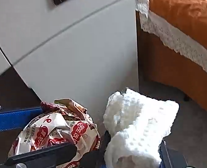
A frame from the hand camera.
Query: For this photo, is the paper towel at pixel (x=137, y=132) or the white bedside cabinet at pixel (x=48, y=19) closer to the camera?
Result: The paper towel is nearer.
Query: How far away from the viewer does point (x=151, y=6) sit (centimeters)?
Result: It's 60.7 centimeters away.
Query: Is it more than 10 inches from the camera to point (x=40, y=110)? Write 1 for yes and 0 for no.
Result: 0
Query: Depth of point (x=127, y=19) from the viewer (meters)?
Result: Approximately 0.465 meters.
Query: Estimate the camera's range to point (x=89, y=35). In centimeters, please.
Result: Roughly 41.9 centimeters.
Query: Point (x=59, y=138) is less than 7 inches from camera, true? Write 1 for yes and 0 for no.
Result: 1
